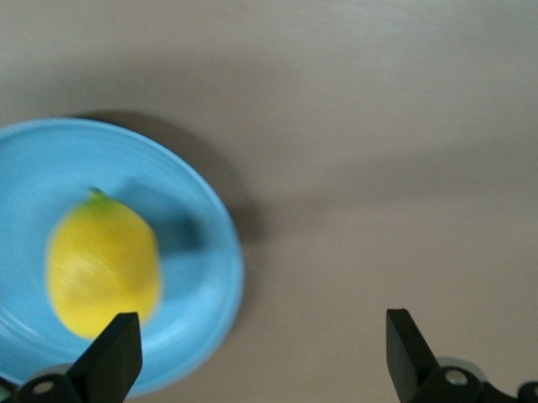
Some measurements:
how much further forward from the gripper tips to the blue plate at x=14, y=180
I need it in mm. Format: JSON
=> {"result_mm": 103}
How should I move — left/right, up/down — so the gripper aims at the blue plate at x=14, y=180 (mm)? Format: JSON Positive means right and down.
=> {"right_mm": -162, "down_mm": -37}
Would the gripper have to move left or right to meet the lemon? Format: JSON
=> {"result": "left"}
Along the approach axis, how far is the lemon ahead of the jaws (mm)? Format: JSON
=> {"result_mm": 69}
